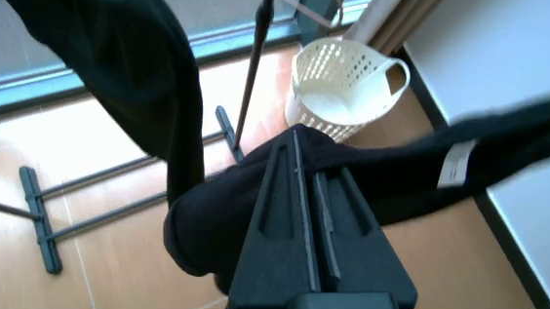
**How far away from the viewer does the spot at pixel (217, 72) sit?
a) 1.52 meters b) 2.15 meters**
a

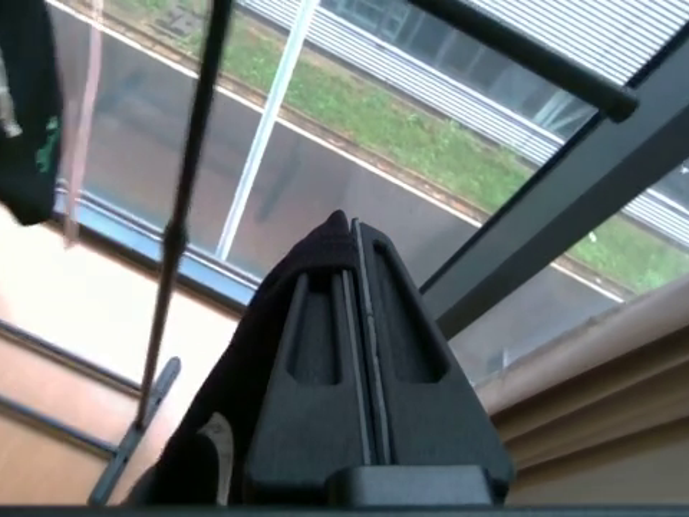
**How far away from the viewer does the spot at pixel (99, 227) sit?
a) 3.06 meters b) 1.43 meters c) 2.09 meters d) 4.46 meters**
b

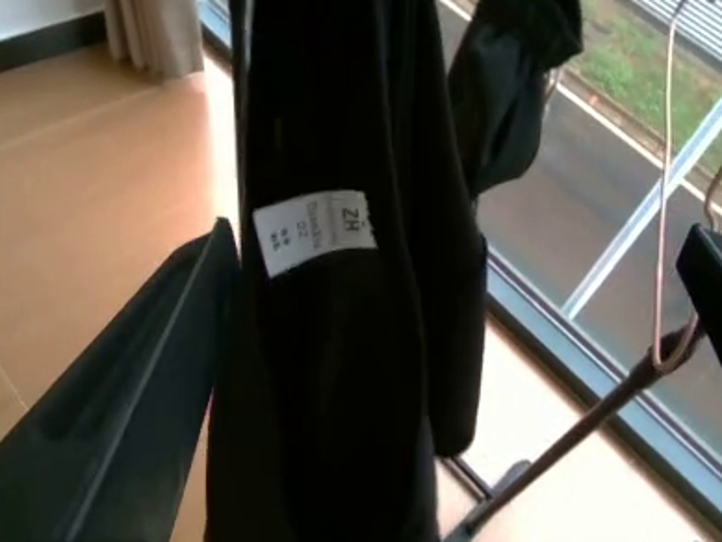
**How far away from the viewer does the spot at pixel (709, 451) sit?
a) 1.97 meters b) 0.67 meters c) 1.38 meters d) 0.96 meters**
c

